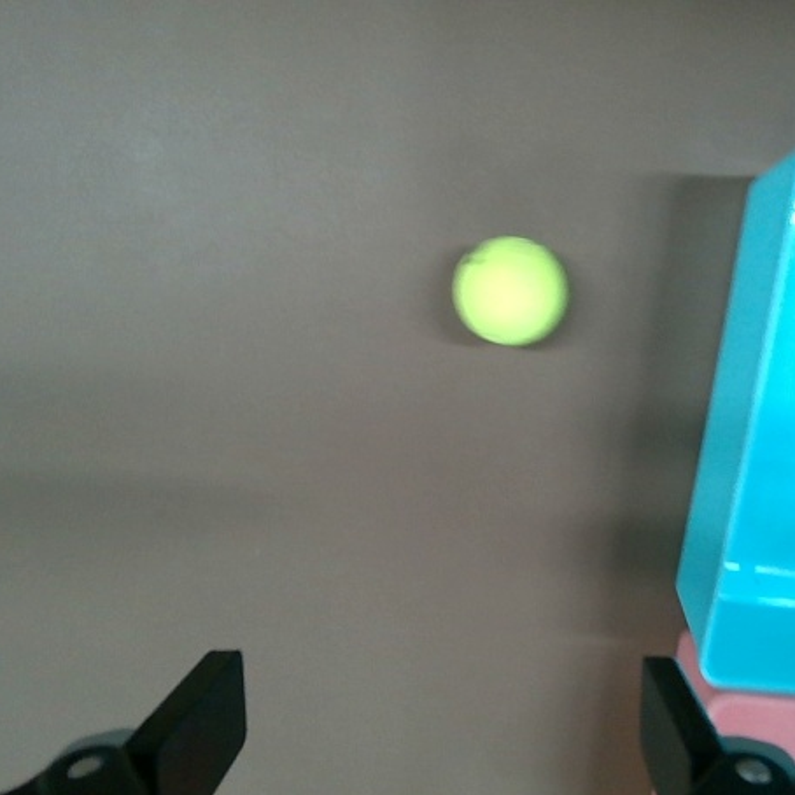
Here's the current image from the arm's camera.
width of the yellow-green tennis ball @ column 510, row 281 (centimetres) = 7.2
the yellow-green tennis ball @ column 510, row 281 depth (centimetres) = 40.6
